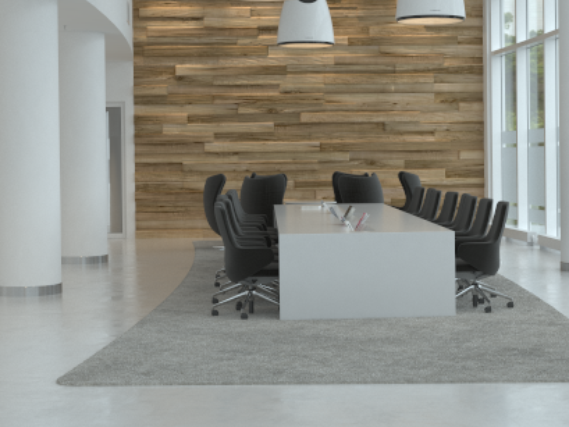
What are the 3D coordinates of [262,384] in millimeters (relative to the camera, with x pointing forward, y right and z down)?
(7627, -131, 1045)

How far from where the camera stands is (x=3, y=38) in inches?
503

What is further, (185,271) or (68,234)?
(68,234)

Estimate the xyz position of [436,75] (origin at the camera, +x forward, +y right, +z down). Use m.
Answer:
(21.60, 2.68, -2.43)

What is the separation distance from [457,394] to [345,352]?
1.65 metres

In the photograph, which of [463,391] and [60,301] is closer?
[463,391]

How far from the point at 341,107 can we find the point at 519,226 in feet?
12.9

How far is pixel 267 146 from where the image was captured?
855 inches

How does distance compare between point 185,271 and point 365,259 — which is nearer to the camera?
point 365,259

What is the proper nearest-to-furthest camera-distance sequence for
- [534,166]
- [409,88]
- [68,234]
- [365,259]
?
[365,259] → [68,234] → [534,166] → [409,88]

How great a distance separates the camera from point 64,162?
16641 millimetres

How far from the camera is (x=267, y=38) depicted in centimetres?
2162

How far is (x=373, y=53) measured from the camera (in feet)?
70.9

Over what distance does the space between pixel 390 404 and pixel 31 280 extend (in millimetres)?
6724

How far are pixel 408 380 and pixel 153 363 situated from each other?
6.04 ft

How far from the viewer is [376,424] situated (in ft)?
21.0

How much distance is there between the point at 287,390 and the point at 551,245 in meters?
10.5

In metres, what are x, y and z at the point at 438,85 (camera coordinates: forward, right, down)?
(21.62, 2.73, -2.26)

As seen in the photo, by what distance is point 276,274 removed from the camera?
1069 centimetres

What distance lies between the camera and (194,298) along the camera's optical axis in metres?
12.3

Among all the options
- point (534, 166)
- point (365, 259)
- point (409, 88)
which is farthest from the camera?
point (409, 88)

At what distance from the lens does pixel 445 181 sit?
71.1 ft

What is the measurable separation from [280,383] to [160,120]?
14.5 metres
